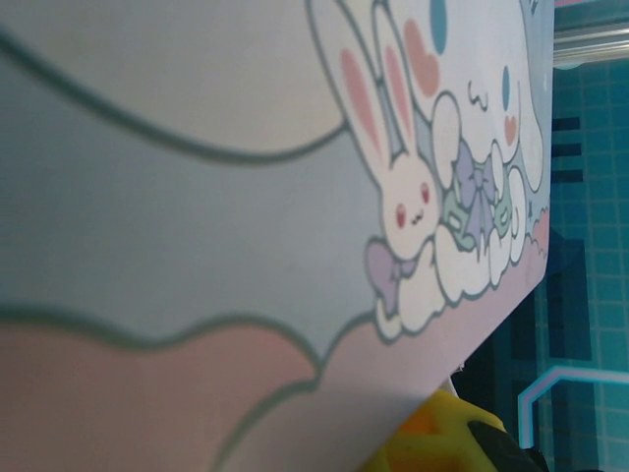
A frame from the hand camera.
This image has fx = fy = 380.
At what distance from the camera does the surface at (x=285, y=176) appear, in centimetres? 4.9 centimetres
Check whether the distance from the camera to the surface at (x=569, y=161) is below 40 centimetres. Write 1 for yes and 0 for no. 0
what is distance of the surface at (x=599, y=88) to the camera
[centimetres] 59.4 centimetres
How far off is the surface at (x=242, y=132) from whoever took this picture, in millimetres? 44 millimetres
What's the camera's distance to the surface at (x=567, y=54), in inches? 23.7 inches
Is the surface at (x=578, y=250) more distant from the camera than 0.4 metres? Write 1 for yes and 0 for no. 1
